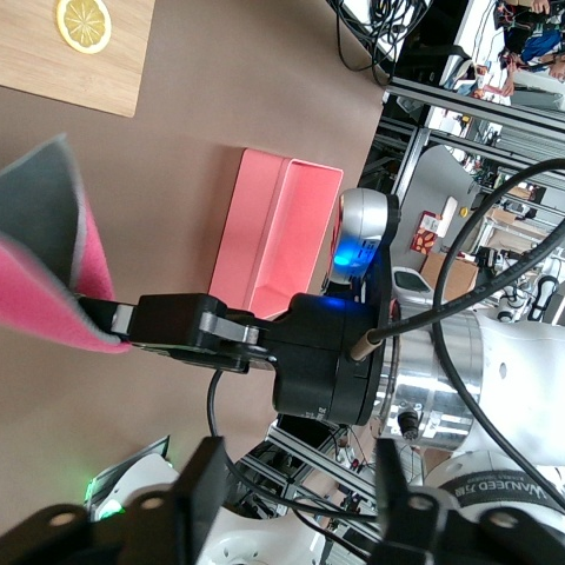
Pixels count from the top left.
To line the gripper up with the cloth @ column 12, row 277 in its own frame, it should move 0.21 m left and 0.06 m up.
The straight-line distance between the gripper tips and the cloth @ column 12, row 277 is 0.27 m.
